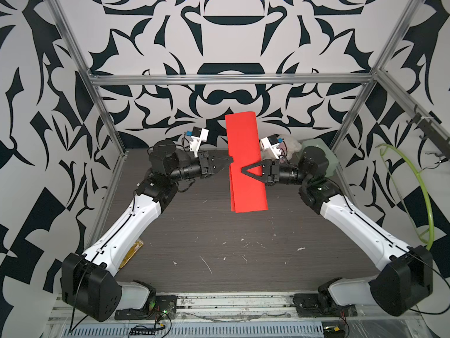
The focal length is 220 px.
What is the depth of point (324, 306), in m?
0.670
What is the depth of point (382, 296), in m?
0.450
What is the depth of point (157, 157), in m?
0.529
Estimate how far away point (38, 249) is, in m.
0.695
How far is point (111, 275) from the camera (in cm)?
42.3
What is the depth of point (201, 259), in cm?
86.0
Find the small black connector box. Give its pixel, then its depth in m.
(331, 334), 0.727 m
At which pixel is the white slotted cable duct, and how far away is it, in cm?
(285, 329), 71.8 cm
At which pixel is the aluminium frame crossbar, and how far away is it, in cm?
(365, 78), 94.8 cm
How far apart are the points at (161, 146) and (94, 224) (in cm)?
68.2
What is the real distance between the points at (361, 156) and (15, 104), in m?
1.295
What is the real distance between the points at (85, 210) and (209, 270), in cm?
57.8
